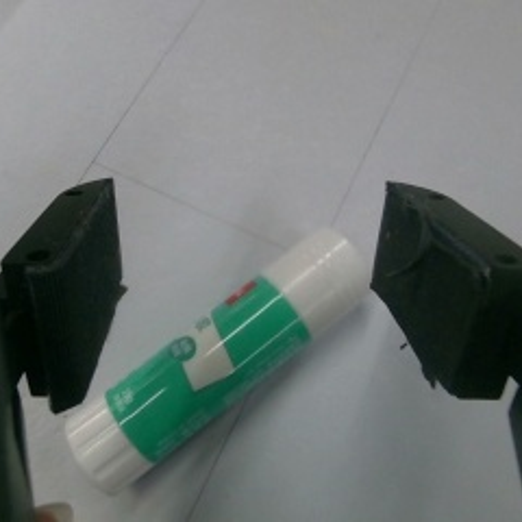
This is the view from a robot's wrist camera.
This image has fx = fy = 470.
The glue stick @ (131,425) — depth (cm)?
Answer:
12.6 centimeters
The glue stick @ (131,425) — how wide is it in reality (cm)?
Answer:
2.4 centimeters
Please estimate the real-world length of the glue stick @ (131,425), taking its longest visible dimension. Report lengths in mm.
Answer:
96 millimeters
